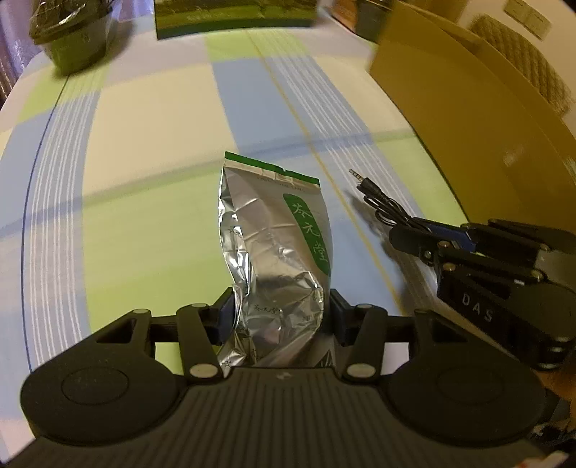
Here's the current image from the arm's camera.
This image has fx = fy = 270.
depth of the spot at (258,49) I'd estimate 317mm.
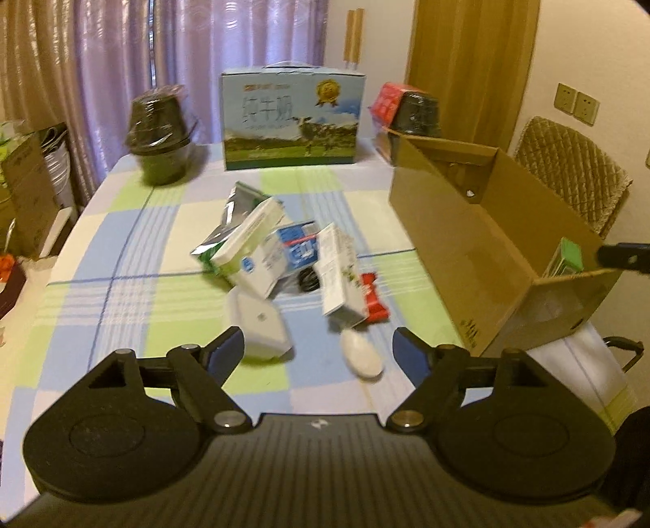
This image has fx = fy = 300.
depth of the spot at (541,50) I'd estimate 629mm.
